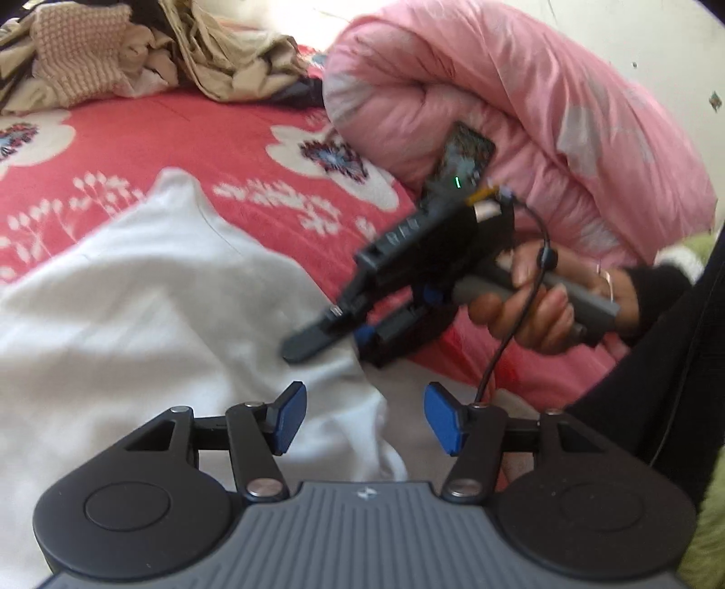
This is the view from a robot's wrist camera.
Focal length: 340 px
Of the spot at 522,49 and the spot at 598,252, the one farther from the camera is the spot at 598,252.
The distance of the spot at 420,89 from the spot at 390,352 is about 0.42m.
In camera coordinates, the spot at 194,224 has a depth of 0.19m.
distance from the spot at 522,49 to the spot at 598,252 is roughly 0.35m
